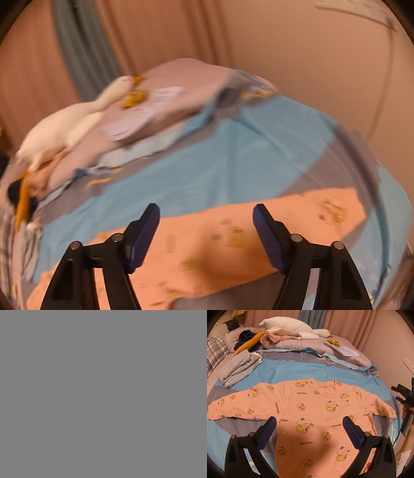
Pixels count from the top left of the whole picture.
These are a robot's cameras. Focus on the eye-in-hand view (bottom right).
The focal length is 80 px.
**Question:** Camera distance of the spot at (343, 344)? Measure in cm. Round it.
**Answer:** 74 cm

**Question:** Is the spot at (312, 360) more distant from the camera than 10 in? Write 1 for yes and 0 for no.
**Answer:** 1

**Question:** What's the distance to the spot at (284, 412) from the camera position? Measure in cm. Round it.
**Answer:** 20 cm

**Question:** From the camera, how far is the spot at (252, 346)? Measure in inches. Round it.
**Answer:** 14 in

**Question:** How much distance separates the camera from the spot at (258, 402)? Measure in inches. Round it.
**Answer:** 8 in

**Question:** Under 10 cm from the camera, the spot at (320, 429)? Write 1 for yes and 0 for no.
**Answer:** 0

